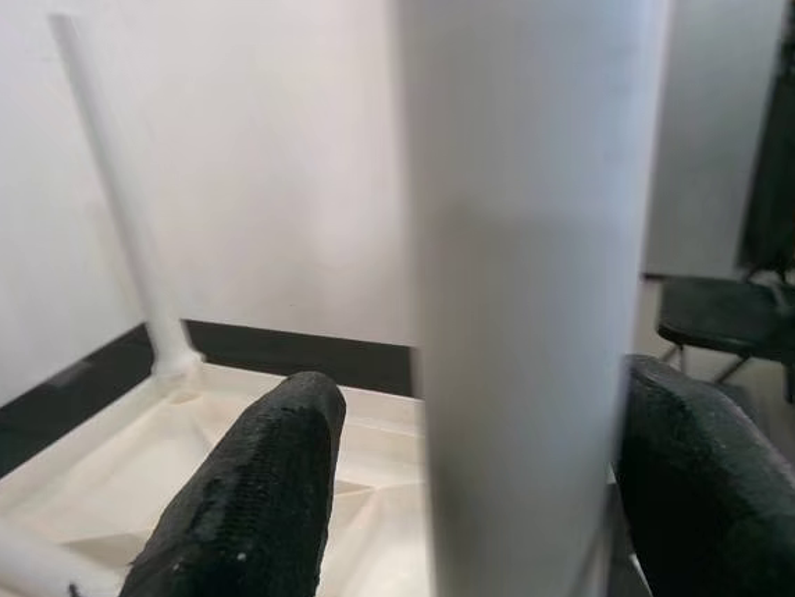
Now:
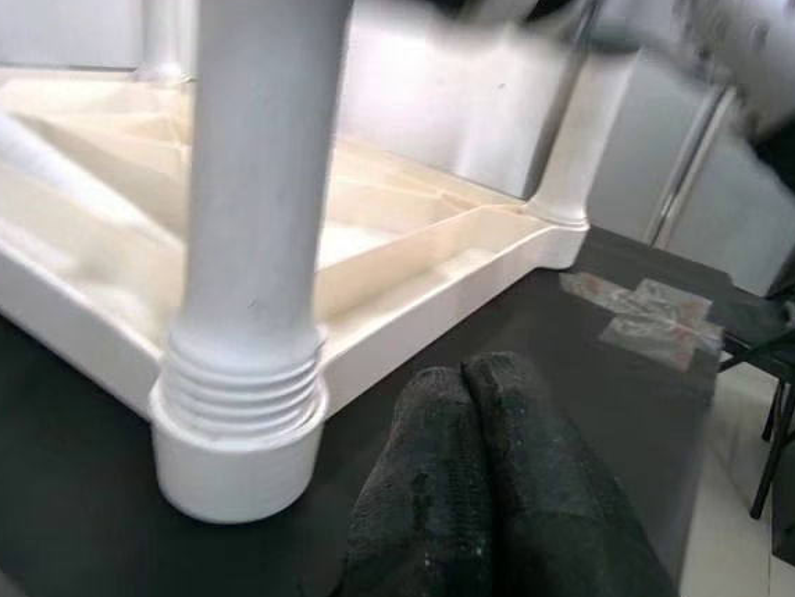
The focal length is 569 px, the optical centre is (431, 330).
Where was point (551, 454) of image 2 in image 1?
on the gripper
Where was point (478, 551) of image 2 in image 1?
on the gripper
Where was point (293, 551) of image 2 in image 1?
out of view
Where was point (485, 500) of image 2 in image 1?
on the gripper
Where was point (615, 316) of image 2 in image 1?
hidden
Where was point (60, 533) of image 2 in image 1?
out of view
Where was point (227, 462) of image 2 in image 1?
out of view
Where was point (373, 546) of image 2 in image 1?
on the gripper
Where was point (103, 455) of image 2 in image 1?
out of view
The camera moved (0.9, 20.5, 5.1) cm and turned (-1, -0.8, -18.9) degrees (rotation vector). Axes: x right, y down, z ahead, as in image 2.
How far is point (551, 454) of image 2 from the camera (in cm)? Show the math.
Match in image 1: it moves with the camera, so can't triangulate
Estimated depth ≈ 6.7 cm
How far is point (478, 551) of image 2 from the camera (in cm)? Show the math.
Match in image 1: it moves with the camera, so can't triangulate
Estimated depth ≈ 6.0 cm
